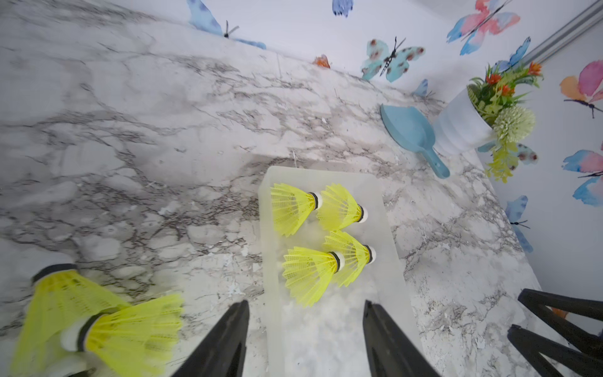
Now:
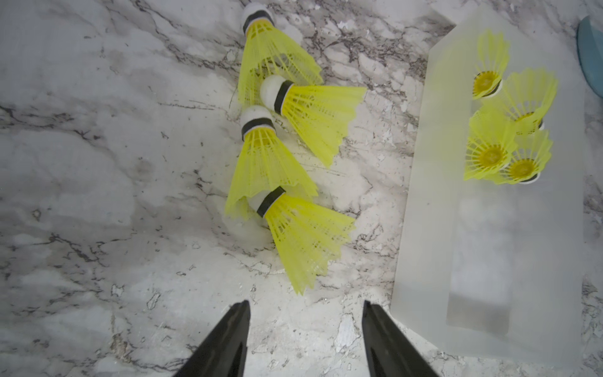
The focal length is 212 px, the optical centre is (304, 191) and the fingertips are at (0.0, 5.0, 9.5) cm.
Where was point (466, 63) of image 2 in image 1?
[272, 216]
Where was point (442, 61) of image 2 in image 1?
[263, 204]
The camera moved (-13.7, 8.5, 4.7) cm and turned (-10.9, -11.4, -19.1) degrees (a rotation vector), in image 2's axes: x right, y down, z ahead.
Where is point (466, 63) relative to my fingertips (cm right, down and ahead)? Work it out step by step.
Same point in image 1: (272, 216)
Lens distortion: small
Corrected for the turn = (272, 216) rotated by (10.9, 11.4, 19.1) degrees = (314, 171)
Disparity in x = 314 - 466 = -152 px
Pixels from centre = 314 - 304 = 10 px
Depth = (focal length · move right - pixels from centre · move ahead) / disparity = (212 · (-13.7) - 10 · 4.7) / (-152) = (-2904.4 - 47) / (-152) = -2951.4 / (-152) = 19.4 cm
Right of the camera ≈ 14.9 cm
Down from the camera ≈ -11.0 cm
From the fingertips = (right, down, depth) - fingertips = (14.9, -11.0, 19.4) - (0.0, 5.0, 9.5) = (14.9, -16.0, 9.9) cm
Is that point where the fingertips would close? no
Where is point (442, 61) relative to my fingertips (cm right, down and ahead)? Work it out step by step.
Same point in image 1: (263, 204)
Lens distortion: small
Corrected for the turn = (263, 204) rotated by (10.9, 11.4, 19.1) degrees = (310, 157)
Disparity in x = 310 - 442 = -132 px
Pixels from centre = 310 - 304 = 6 px
Depth = (focal length · move right - pixels from centre · move ahead) / disparity = (212 · (-13.7) - 6 · 4.7) / (-132) = (-2904.4 - 28.2) / (-132) = -2932.6 / (-132) = 22.2 cm
Right of the camera ≈ 14.5 cm
Down from the camera ≈ -12.9 cm
From the fingertips = (right, down, depth) - fingertips = (14.5, -12.9, 22.2) - (0.0, 5.0, 9.5) = (14.5, -17.9, 12.7) cm
Is that point where the fingertips would close? no
